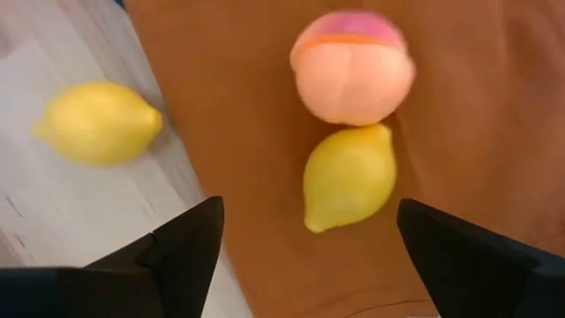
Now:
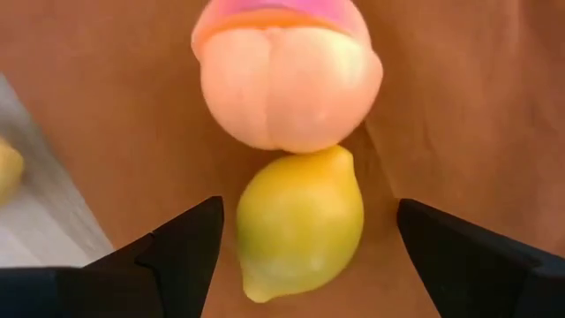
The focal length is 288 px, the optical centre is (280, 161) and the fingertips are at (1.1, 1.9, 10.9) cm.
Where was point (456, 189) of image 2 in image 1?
[460, 166]
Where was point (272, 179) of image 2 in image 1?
[336, 143]
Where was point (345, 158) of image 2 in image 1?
[385, 131]
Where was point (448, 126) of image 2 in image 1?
[454, 119]
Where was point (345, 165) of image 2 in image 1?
[385, 136]
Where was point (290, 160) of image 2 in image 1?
[347, 133]
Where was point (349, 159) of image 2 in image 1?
[388, 132]
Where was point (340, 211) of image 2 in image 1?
[379, 168]
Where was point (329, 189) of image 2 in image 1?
[373, 150]
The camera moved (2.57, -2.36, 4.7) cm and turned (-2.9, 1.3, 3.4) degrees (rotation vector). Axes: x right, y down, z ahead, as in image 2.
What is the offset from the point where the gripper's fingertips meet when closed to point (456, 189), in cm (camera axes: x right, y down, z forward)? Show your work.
Match in image 1: (460, 166)
Lens distortion: small
With the camera's turn undone = (460, 166) rotated by (2.9, -1.3, -3.4) degrees = (451, 141)
Shift in y = 141 − 189 = -48 px
Pixels from centre = 141 − 161 = -20 px
Depth = (focal length × move down − pixels from centre × move ahead) / shift = (288 × (-2.36) − (-20) × 4.7) / (-48) = (-679.68 − (-94)) / (-48) = -585.68 / (-48) = 12.2 cm
Right of the camera = (x − centre x) × depth / focal length = (456 − 280) × 12.2 / 288 = 7.5 cm
Down from the camera = (y − centre y) × depth / focal length = (189 − 161) × 12.2 / 288 = 1.2 cm
From the fingertips = (right, down, depth) − fingertips = (7.5, 1.2, 12.2) − (1.1, 1.9, 10.9) = (6.4, -0.7, 1.3) cm
If I closed now, would that point be between the fingertips? no
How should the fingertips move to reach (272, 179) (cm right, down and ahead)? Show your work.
Match in image 1: (336, 143)
Lens distortion: small
With the camera's turn undone = (336, 143) rotated by (2.9, -1.3, -3.4) degrees = (328, 125)
Shift in x = 328 − 272 = 56 px
Pixels from centre = 328 − 280 = 48 px
Depth = (focal length × move right − pixels from centre × move ahead) / shift = (288 × 2.57 − 48 × 4.7) / 56 = (740.16 − 225.6) / 56 = 514.56 / 56 = 9.2 cm
Right of the camera = (x − centre x) × depth / focal length = (272 − 280) × 9.2 / 288 = -0.3 cm
Down from the camera = (y − centre y) × depth / focal length = (179 − 161) × 9.2 / 288 = 0.6 cm
From the fingertips = (right, down, depth) − fingertips = (-0.3, 0.6, 9.2) − (1.1, 1.9, 10.9) = (-1.4, -1.3, -1.7) cm
If I closed now, would that point be between the fingertips? maybe
